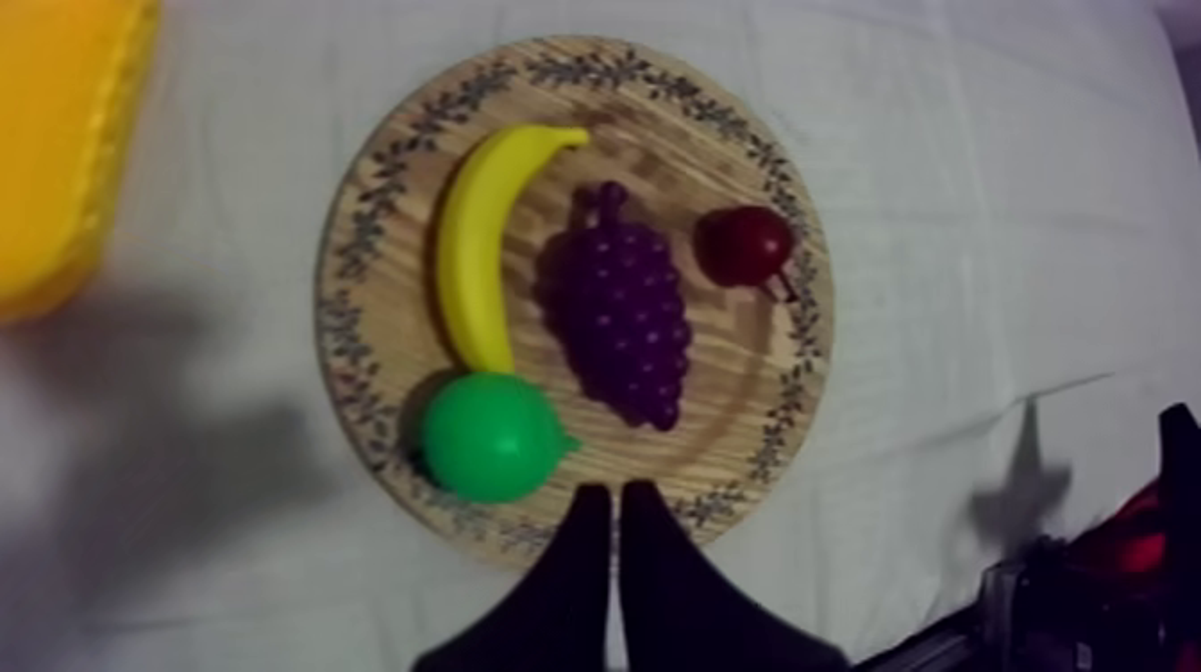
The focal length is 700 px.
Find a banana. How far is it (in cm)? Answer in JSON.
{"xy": [519, 147], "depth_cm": 36.4}
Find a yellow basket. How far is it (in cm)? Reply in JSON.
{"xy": [77, 43], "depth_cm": 20.9}
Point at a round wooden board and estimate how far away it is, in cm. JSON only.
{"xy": [685, 145], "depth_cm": 43.0}
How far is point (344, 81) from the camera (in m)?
0.362
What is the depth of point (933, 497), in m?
0.506
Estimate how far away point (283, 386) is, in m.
0.345
